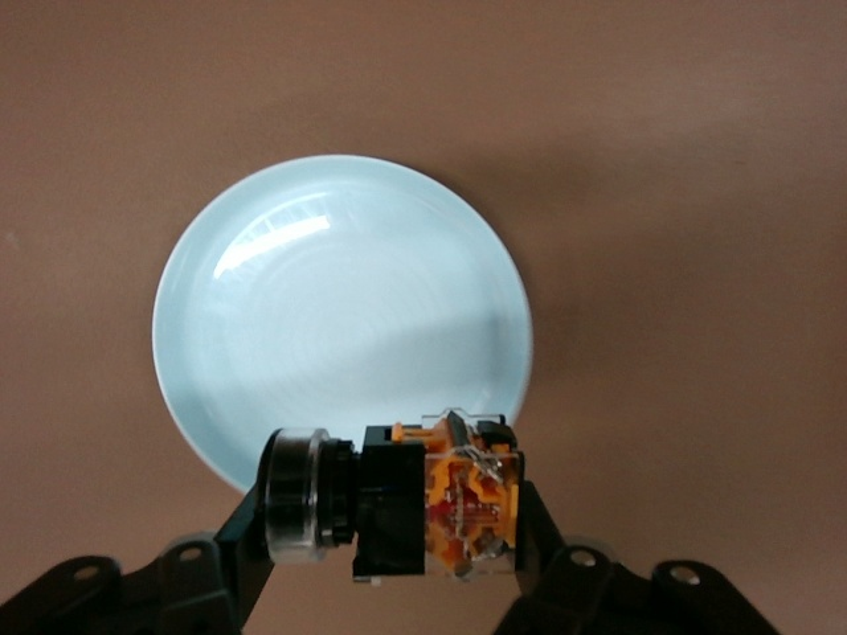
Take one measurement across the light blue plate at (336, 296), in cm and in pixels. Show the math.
Physical span ~ 18.1 cm
Opposite edges: (153, 355), (510, 262)
Span in pixels = sqrt((510 - 153)**2 + (355 - 262)**2) = 369 px
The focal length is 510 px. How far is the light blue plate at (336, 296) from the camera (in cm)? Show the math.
Depth = focal length * physical span / span in pixels = 510 * 18.1 / 369 = 25.0 cm
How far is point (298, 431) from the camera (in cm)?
14.0
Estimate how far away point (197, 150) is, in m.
0.249
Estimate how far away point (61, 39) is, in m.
0.236
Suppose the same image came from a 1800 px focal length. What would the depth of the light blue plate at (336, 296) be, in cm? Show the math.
Depth = focal length * physical span / span in pixels = 1800 * 18.1 / 369 = 88.3 cm
